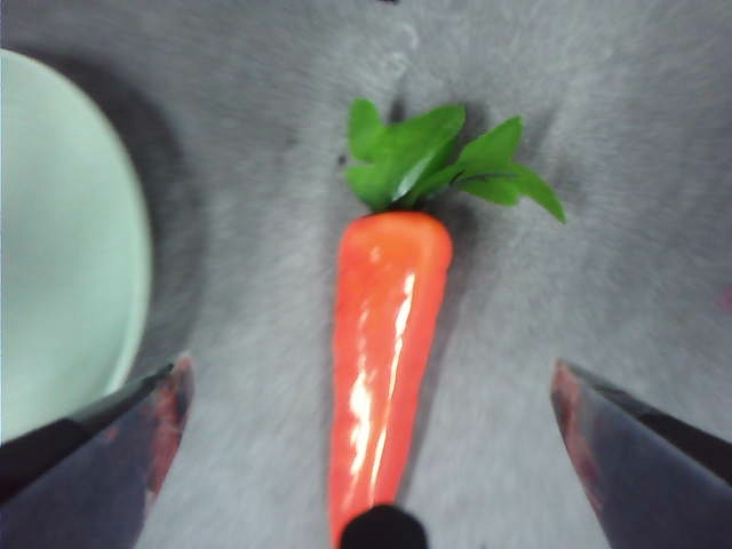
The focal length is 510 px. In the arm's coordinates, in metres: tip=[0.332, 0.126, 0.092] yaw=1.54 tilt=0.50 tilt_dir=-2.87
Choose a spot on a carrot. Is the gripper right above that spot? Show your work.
Carrot: at (384, 308)
Going straight down, the gripper lands at: (395, 360)
Error right in the picture ~ -0.004 m
Error up in the picture ~ 0.018 m
Picture right, in the arm's axes = (cos(yaw), sin(yaw)) = (cos(1.54), sin(1.54)) = (0.031, 1.000)
Picture up, in the arm's axes = (-sin(yaw), cos(yaw)) = (-1.000, 0.031)
Move = error right * picture right + error up * picture up = -0.004 * (0.031, 1.000) + 0.018 * (-1.000, 0.031) = (-0.018, -0.003) m
Goal = tip + move = (0.332, 0.126) + (-0.018, -0.003) = (0.314, 0.123) m
Length of the move = sqrt((-0.018)**2 + (-0.003)**2) = 0.018 m
Lined up (within 0.02 m)? 0.018 < 0.02, so yes
